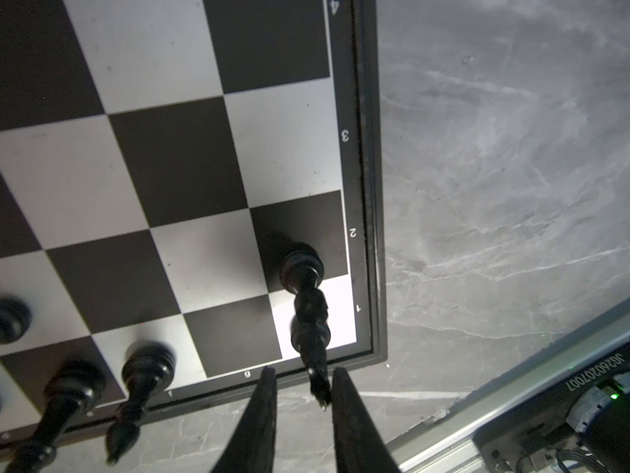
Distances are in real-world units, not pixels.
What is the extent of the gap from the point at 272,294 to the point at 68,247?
0.074 meters

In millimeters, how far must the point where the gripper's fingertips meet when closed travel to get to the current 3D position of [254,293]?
38

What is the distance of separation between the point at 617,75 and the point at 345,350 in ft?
0.581

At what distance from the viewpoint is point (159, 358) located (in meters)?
0.108

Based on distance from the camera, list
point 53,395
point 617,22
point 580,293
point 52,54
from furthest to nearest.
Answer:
1. point 580,293
2. point 617,22
3. point 53,395
4. point 52,54

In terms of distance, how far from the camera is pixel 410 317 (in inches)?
6.27

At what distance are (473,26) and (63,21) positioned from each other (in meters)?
0.142

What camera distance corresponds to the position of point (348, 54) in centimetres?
8.6

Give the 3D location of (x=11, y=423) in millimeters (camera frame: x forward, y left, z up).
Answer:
(111, 131, -76)

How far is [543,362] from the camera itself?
0.206 m

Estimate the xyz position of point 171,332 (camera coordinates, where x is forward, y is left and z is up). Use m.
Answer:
(0.109, 0.060, -0.037)

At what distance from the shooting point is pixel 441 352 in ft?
0.574

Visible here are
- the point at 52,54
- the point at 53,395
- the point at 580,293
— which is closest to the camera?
the point at 52,54

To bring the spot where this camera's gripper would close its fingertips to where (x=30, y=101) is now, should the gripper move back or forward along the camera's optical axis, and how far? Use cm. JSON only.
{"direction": "back", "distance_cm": 2.1}

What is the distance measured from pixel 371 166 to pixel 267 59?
4.9cm

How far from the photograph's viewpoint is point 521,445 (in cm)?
21.5

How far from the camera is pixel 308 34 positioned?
8.2cm

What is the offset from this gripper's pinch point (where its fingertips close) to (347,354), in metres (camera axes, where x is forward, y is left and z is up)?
(0.038, -0.020, -0.005)

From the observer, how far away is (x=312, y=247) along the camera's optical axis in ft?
0.354

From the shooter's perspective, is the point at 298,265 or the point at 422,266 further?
the point at 422,266

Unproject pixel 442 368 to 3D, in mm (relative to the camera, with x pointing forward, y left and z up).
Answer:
(180, -84, -82)

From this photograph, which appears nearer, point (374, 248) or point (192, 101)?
point (192, 101)

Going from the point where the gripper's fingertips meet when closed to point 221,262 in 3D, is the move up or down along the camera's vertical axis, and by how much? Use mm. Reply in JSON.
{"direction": "up", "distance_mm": 40}

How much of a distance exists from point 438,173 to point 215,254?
4.25 inches

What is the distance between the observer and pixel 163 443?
15.9cm

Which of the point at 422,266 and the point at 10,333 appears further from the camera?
the point at 422,266

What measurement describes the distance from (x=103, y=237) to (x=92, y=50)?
0.054 meters
